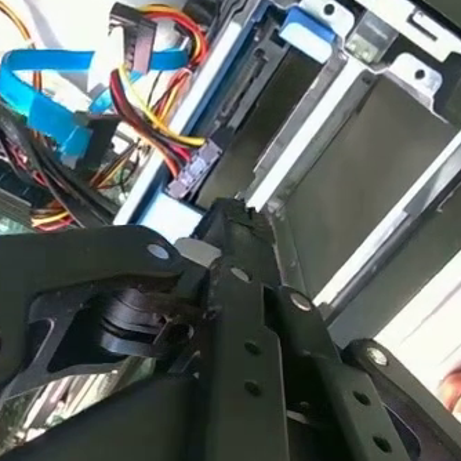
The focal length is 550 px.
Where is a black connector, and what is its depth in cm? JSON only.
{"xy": [140, 31], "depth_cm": 17.5}
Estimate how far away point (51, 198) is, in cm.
32.4
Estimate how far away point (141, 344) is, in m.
0.11
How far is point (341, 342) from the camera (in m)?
0.21
